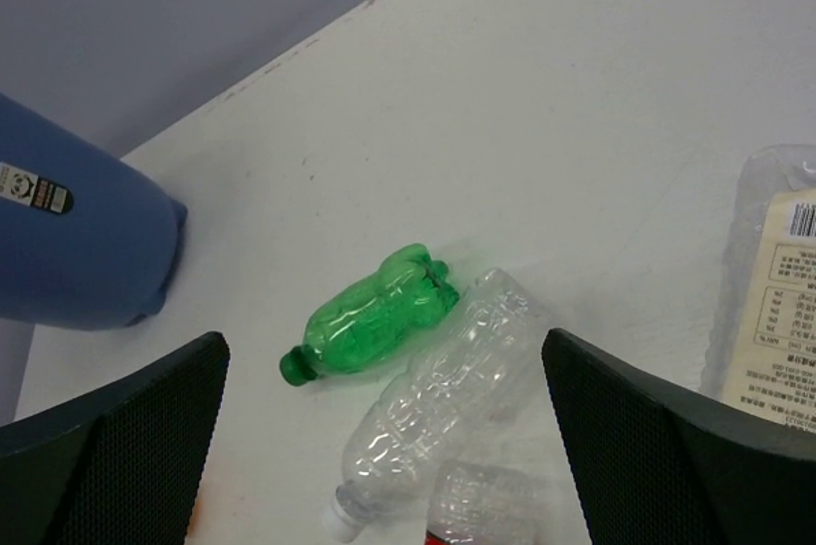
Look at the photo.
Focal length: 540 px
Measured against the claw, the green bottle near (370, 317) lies left.
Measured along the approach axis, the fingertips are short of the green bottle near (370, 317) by 0.140 m.
